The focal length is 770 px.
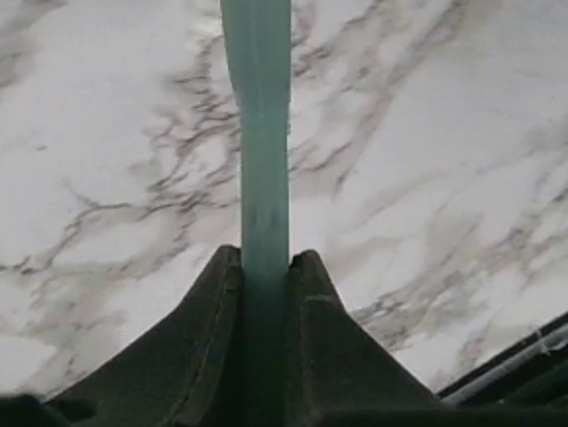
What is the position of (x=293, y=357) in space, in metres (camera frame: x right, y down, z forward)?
(0.001, 0.017, 0.093)

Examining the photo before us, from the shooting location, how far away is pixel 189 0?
0.245m

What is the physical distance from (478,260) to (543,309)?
0.176 ft

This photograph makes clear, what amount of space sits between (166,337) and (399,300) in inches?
10.53

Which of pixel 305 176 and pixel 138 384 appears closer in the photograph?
pixel 138 384

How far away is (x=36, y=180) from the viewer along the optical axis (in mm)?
291

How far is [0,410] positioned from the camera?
0.036 m

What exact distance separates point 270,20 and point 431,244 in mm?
228

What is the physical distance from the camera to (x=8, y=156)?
0.927 ft

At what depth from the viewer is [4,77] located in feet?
0.853

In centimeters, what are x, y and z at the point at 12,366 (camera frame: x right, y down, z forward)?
(-12.7, 7.1, 36.7)

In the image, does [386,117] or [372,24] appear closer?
[372,24]

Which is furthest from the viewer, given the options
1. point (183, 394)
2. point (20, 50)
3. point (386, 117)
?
point (386, 117)

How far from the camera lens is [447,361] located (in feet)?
1.278

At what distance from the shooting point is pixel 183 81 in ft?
0.871

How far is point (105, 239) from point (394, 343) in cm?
14.9

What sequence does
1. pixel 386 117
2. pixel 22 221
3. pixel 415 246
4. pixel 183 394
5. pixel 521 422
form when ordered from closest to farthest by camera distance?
1. pixel 521 422
2. pixel 183 394
3. pixel 386 117
4. pixel 22 221
5. pixel 415 246

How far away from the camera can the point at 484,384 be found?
40.8 centimetres

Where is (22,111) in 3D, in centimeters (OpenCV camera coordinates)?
(-9.1, -3.6, 26.9)

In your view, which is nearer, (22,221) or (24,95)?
(24,95)

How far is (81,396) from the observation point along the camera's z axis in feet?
0.258

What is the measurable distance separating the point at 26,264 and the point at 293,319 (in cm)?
24.1

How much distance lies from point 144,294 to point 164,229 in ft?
0.132
